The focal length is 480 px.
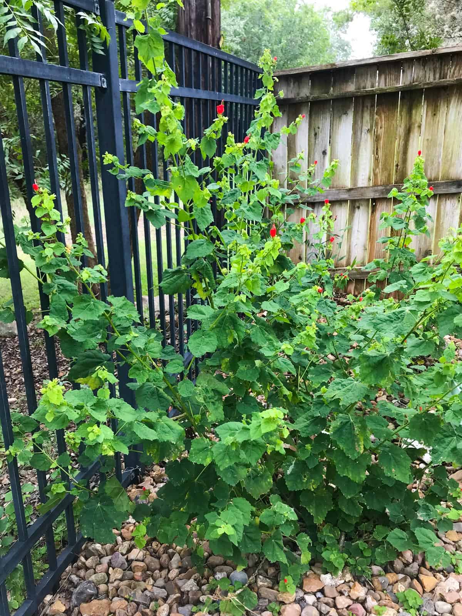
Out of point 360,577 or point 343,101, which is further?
point 343,101

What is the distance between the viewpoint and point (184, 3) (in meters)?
3.44

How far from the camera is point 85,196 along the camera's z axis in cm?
444

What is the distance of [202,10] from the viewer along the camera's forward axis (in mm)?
3439

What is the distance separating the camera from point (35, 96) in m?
4.01

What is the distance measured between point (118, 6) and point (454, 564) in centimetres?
470

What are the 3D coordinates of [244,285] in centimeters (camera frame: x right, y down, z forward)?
(4, -7, 157)

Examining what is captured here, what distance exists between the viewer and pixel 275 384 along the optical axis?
1.90 m

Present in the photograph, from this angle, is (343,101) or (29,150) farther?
(343,101)

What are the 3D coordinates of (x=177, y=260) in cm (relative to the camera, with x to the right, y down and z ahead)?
(-31, -28, 285)

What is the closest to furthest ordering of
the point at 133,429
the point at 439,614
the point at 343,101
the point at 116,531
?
the point at 133,429, the point at 439,614, the point at 116,531, the point at 343,101

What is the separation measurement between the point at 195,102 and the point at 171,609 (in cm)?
264

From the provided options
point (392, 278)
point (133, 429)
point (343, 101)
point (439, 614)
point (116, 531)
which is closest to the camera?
point (133, 429)

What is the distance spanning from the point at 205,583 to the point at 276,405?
727mm

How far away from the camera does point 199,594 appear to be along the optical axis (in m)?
1.80

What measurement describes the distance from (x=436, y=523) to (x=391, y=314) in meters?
0.95

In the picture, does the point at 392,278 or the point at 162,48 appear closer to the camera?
the point at 162,48

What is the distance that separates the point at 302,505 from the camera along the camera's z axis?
185 cm

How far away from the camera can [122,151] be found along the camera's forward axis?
2.03m

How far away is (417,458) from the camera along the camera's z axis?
2.23 m

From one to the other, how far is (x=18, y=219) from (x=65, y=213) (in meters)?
1.23

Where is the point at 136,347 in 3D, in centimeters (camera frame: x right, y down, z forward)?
(-32, 13, 164)

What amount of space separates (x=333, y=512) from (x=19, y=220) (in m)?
4.18
